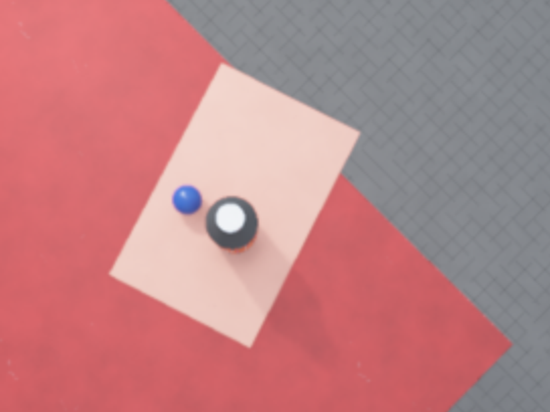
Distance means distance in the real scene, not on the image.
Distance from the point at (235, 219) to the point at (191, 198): 0.136 meters
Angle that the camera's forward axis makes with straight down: 9 degrees
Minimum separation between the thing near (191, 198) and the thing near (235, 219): 0.023 meters
